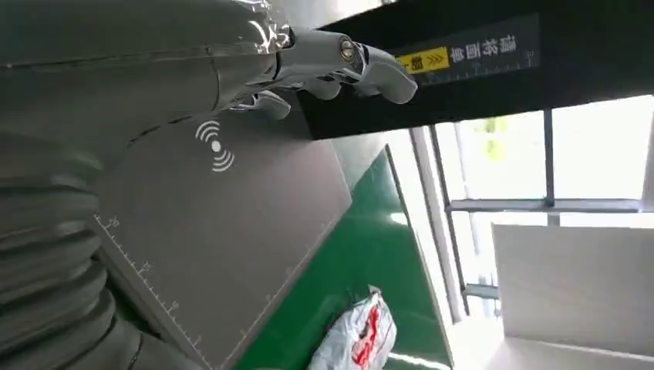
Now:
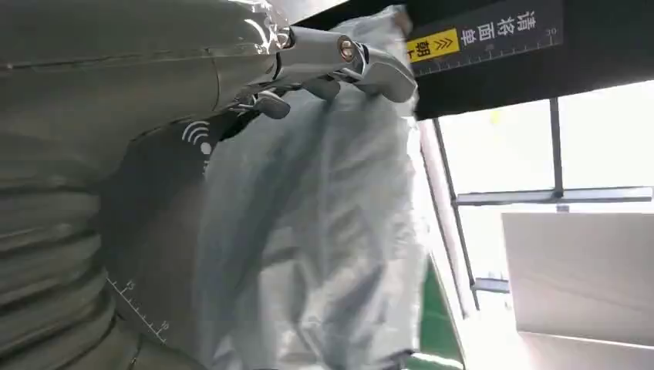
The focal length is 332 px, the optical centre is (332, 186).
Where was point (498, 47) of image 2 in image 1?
[483, 65]
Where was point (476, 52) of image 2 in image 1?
[464, 68]
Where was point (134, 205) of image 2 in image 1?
[152, 195]
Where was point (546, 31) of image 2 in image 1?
[525, 54]
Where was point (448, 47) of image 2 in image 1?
[439, 63]
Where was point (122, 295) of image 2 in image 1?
[139, 275]
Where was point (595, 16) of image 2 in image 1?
[567, 43]
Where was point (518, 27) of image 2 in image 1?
[501, 48]
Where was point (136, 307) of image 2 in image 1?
[150, 287]
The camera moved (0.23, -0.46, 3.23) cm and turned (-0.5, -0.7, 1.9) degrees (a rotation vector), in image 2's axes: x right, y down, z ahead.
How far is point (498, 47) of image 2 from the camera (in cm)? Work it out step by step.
In image 1: (483, 65)
Lens distortion: small
With the camera's turn undone = (483, 65) rotated by (0.5, 0.7, -1.9) degrees = (484, 56)
Parallax in x = 484 - 498 = -14 px
Pixels from centre = 484 - 332 = 152 px
Depth = (focal length * move right - pixels from centre * move ahead) / parallax = (332 * 0.23 - 152 * 3.23) / (-14) = (76.36 - 490.96) / (-14) = -414.6 / (-14) = 29.6 cm
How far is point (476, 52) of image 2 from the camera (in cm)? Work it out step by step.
In image 1: (464, 68)
Lens distortion: small
With the camera's turn undone = (464, 68) rotated by (0.5, 0.7, -1.9) degrees = (465, 60)
Parallax in x = 465 - 476 = -11 px
Pixels from centre = 465 - 332 = 133 px
Depth = (focal length * move right - pixels from centre * move ahead) / parallax = (332 * 0.23 - 133 * 3.23) / (-11) = (76.36 - 429.59) / (-11) = -353.23 / (-11) = 32.1 cm
